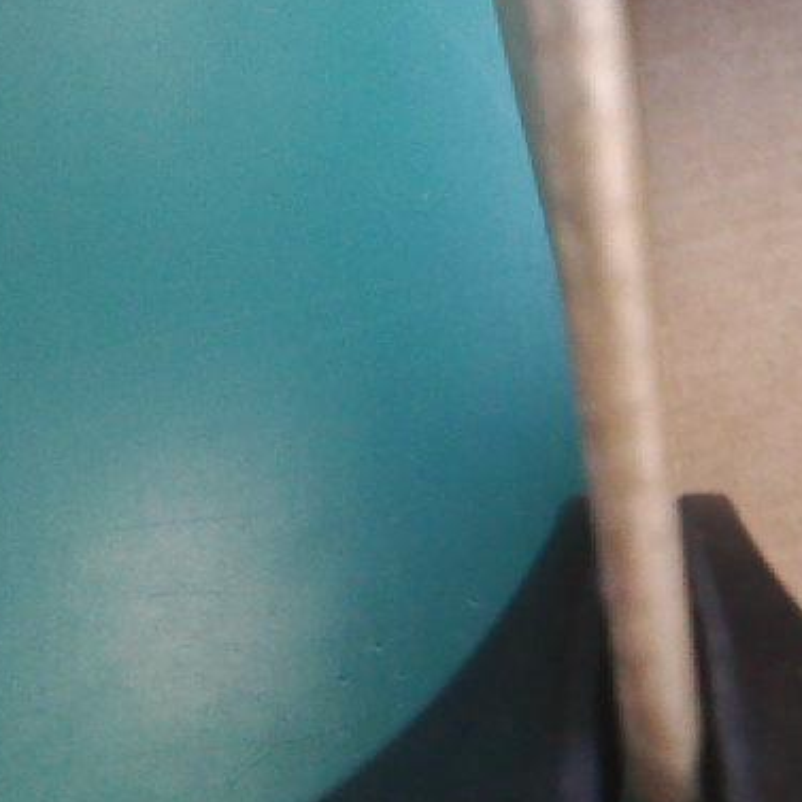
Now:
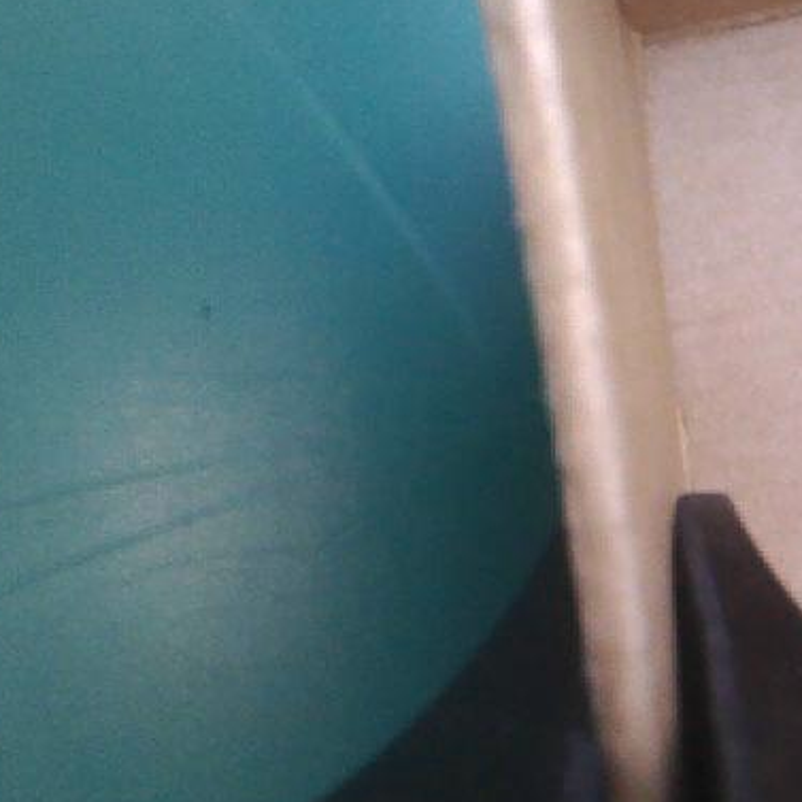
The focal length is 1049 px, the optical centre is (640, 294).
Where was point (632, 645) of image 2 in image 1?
moved
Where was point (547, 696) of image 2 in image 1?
on the gripper
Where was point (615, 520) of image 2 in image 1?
moved
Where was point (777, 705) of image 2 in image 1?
on the gripper
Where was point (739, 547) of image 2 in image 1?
on the gripper
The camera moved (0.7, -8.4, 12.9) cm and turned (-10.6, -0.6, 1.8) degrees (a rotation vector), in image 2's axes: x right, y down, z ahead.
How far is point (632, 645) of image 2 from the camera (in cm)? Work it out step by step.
Match in image 1: it moved, so can't triangulate
Estimated depth ≈ 8.3 cm
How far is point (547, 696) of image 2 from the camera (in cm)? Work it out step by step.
Match in image 1: it moves with the camera, so can't triangulate
Estimated depth ≈ 7.8 cm
